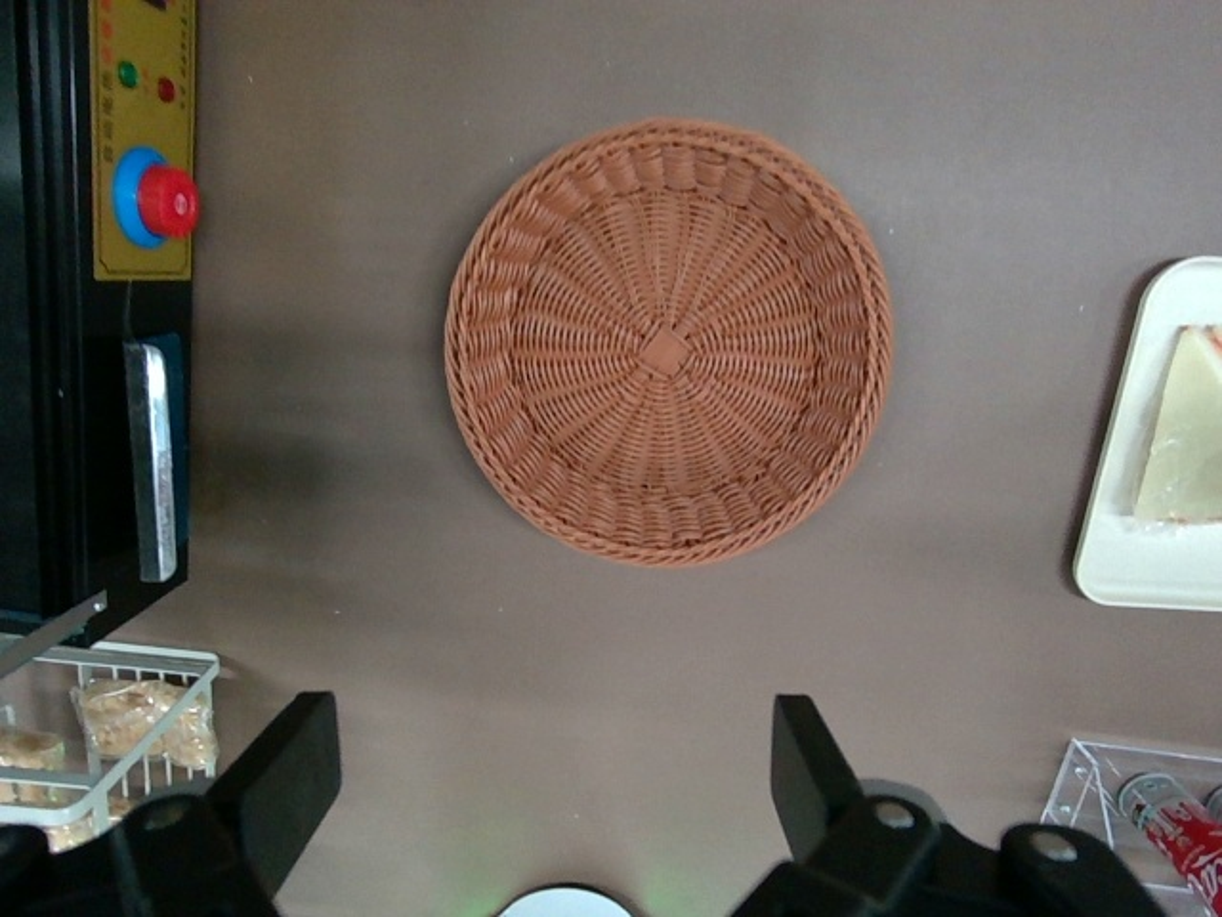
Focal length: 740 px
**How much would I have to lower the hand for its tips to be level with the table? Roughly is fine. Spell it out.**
forty-one centimetres

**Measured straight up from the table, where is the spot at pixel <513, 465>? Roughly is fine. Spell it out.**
four centimetres

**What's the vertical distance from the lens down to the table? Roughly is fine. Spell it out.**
fifty-five centimetres

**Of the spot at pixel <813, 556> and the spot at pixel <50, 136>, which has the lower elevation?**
the spot at pixel <813, 556>

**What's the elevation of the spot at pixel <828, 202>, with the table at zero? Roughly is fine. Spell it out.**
six centimetres

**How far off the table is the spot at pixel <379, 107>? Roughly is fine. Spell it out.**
zero centimetres

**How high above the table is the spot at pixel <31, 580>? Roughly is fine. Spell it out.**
fifteen centimetres

